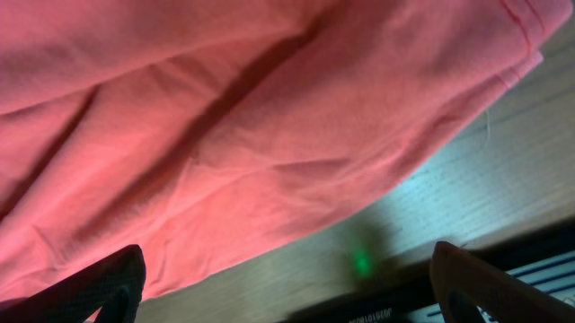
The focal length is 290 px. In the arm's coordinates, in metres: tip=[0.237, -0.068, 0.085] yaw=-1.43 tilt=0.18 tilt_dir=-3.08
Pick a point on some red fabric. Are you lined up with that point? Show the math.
Red fabric: pixel (214, 121)
Where the gripper would land: (288, 125)
Offset right in the image ~ -0.044 m
Offset up in the image ~ 0.002 m
Image right, in the arm's axes = (cos(yaw), sin(yaw)) = (cos(-1.43), sin(-1.43)) = (0.140, -0.990)
Image up, in the arm's axes = (-sin(yaw), cos(yaw)) = (0.990, 0.140)
Move = offset right * image right + offset up * image up = -0.044 * (0.140, -0.990) + 0.002 * (0.990, 0.140) = (-0.004, 0.044) m
Target = tip + move = (0.237, -0.068) + (-0.004, 0.044) = (0.233, -0.024) m
Distance to move = sqrt((-0.004)**2 + 0.044**2) = 0.044 m
Lined up (within 0.02 m)? 0.044 >= 0.02, so no
